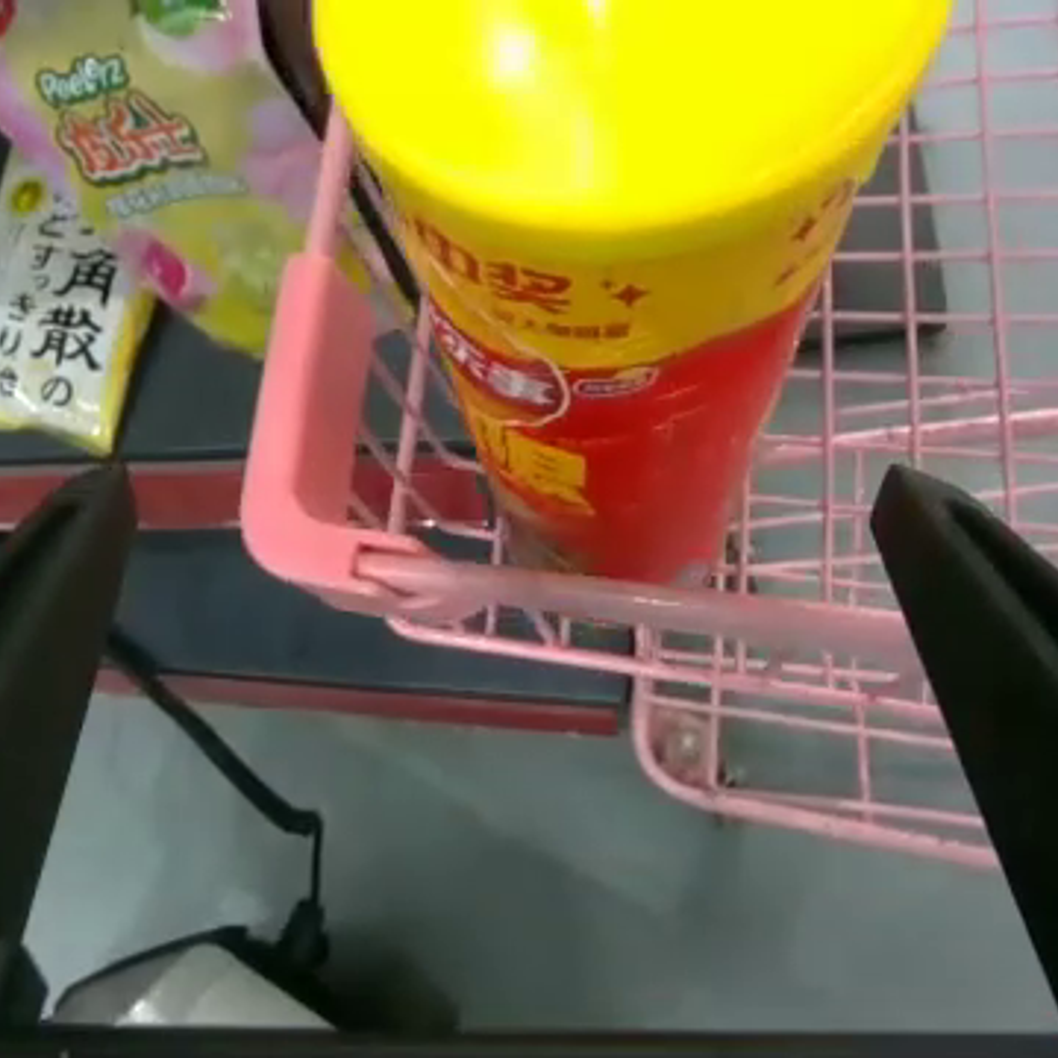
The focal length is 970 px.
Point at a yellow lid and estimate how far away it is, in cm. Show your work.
Location: (595, 119)
Endpoints: (351, 126), (889, 126)
Size in pixels = 889 - 351 = 538 px
Real size ≈ 5.4 cm
Distance from the camera = focal length * real size / size in pixels = 970 * 5.4 / 538 = 9.7 cm
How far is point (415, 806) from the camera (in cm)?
90.0
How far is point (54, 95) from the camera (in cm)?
37.9
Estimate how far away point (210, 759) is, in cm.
95.8
